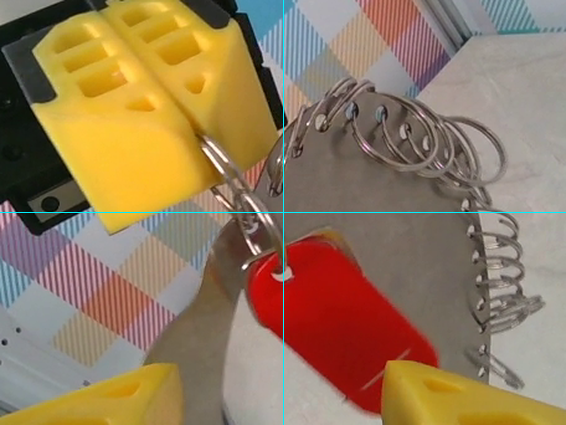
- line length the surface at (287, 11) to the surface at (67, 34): 73 cm
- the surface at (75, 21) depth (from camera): 12 cm
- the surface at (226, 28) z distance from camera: 11 cm
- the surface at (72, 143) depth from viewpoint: 10 cm
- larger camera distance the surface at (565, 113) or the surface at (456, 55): The surface at (456, 55)
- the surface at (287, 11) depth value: 79 cm
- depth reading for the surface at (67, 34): 12 cm
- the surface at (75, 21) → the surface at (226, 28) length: 4 cm
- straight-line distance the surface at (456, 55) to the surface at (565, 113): 31 cm
